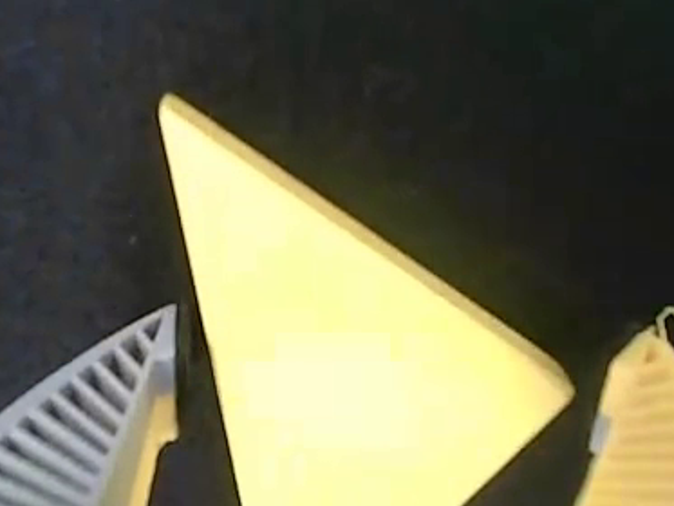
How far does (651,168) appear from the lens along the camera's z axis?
0.386 feet

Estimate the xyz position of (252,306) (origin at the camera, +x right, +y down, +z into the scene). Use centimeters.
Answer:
(-1.1, 0.7, 11.1)

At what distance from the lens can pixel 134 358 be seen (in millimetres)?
111

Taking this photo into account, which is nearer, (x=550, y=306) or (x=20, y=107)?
(x=20, y=107)

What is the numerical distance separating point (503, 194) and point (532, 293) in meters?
0.02

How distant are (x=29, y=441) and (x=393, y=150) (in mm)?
59

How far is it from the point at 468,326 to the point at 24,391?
0.07 m

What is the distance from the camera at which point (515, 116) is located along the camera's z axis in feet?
0.37

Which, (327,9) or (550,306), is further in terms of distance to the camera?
(550,306)

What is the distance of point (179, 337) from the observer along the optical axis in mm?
114

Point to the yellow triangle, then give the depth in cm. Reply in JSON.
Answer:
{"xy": [337, 398], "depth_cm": 11.7}

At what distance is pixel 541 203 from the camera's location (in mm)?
118

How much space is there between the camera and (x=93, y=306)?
0.12 meters

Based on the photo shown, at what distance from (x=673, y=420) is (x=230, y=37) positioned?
0.235ft

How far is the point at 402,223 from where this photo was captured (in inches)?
4.58

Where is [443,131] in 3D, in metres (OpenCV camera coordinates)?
(0.014, -0.016, 0.111)

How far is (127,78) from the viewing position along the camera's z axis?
4.07 inches
